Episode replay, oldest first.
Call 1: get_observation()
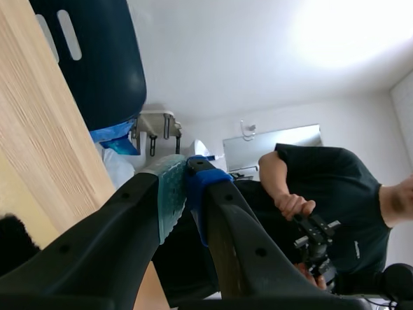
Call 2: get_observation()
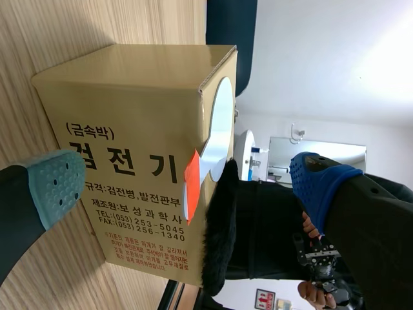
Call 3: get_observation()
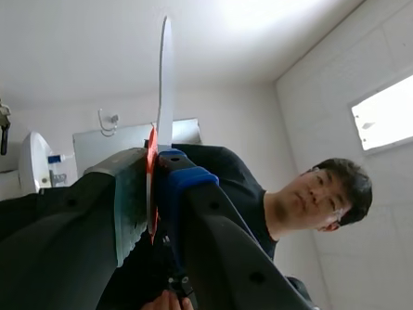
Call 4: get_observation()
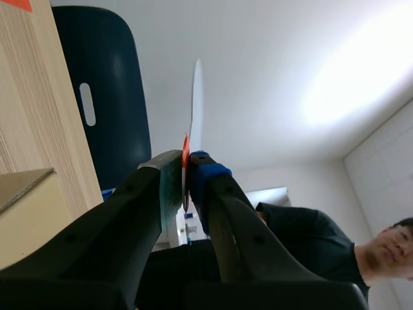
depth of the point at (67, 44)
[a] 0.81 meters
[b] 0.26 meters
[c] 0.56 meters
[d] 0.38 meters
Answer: [c] 0.56 meters
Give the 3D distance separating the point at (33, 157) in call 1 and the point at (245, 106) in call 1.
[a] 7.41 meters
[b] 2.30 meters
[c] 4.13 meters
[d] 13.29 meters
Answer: [b] 2.30 meters
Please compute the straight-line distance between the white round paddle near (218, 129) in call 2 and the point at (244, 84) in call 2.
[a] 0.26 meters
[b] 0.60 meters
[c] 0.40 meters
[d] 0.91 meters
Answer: [b] 0.60 meters
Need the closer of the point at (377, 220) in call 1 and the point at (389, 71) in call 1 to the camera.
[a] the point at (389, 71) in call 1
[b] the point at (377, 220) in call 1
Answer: [b] the point at (377, 220) in call 1
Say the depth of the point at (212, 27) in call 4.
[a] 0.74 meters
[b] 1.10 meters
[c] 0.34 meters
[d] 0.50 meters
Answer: [b] 1.10 meters
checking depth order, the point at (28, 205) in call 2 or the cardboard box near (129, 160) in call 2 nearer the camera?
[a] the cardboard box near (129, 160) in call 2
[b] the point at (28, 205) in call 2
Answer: [b] the point at (28, 205) in call 2
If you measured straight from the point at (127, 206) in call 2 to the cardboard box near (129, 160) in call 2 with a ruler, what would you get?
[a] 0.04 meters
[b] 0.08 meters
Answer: [a] 0.04 meters
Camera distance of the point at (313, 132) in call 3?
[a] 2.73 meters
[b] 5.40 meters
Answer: [a] 2.73 meters
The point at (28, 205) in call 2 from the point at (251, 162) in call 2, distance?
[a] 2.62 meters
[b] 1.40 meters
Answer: [a] 2.62 meters
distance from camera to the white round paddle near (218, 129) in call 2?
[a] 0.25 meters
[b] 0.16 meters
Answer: [b] 0.16 meters
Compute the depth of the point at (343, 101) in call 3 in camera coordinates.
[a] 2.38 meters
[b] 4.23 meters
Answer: [a] 2.38 meters
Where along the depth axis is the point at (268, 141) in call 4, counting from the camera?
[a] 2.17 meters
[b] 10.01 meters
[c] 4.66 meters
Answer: [a] 2.17 meters
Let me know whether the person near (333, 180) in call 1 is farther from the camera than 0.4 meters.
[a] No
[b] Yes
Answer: [b] Yes
